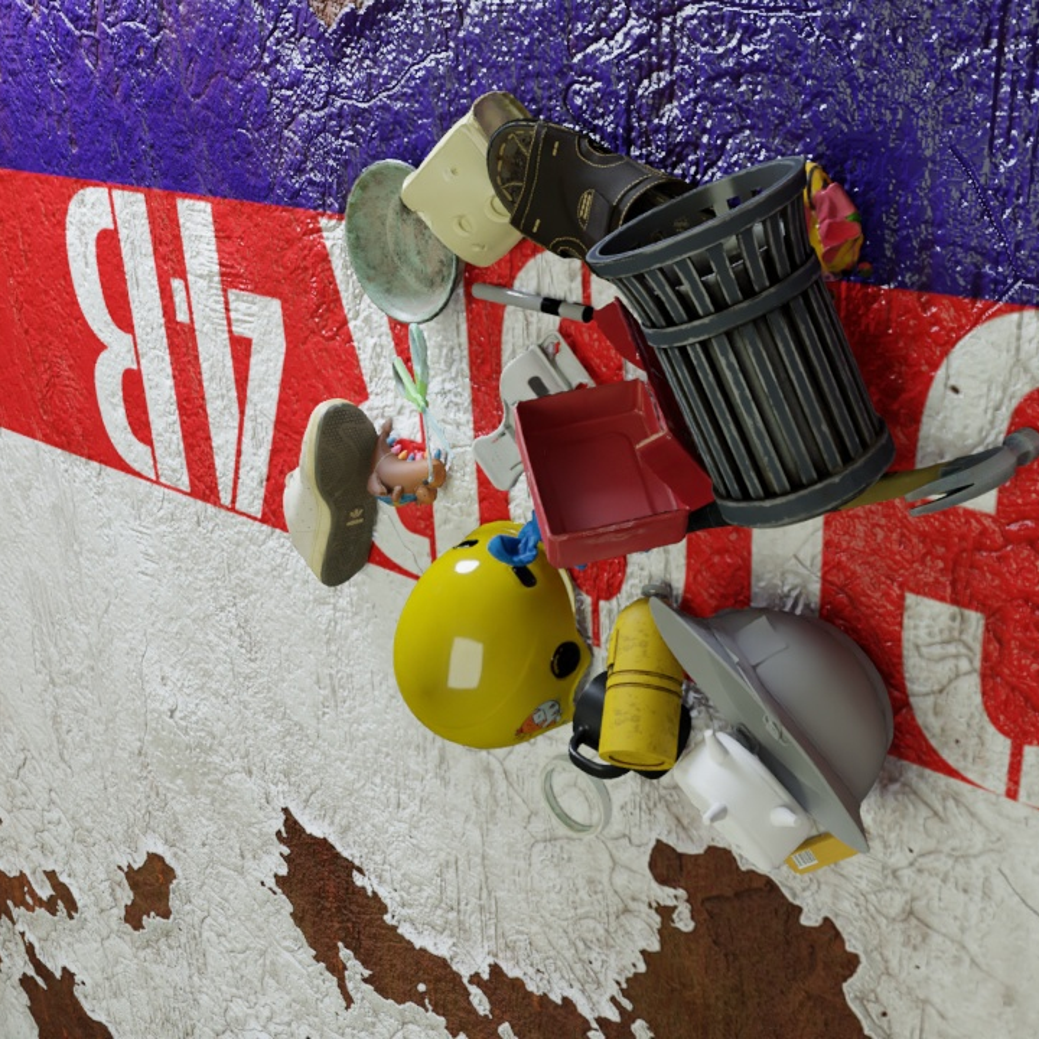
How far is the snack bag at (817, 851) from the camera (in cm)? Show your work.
Edge pixels: (786, 865), (843, 843)
Physical size parallel to the image plane: about 5.6 cm
Size in pixels = sqrt((843 - 786)^2 + (865 - 843)^2) = 61 px
Focal length: about 1320 px
Distance = focal length * physical size / size in pixels = 1320 * 5.6 / 61 = 121.2 cm
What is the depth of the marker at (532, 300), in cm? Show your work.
Edge pixels: (471, 288), (593, 315)
Physical size parallel to the image plane: about 11.6 cm
Size in pixels = sqrt((593 - 471)^2 + (315 - 288)^2) = 125 px
Distance = focal length * physical size / size in pixels = 1320 * 11.6 / 125 = 122.5 cm
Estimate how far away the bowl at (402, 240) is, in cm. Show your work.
Edge pixels: (360, 174), (434, 318)
Physical size parallel to the image plane: about 15.8 cm
Size in pixels = sqrt((434 - 360)^2 + (318 - 174)^2) = 162 px
Distance = focal length * physical size / size in pixels = 1320 * 15.8 / 162 = 128.7 cm
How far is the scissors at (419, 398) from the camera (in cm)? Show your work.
Edge pixels: (415, 323), (449, 469)
Physical size parallel to the image plane: about 15.0 cm
Size in pixels = sqrt((449 - 415)^2 + (469 - 323)^2) = 150 px
Distance = focal length * physical size / size in pixels = 1320 * 15.0 / 150 = 132.0 cm
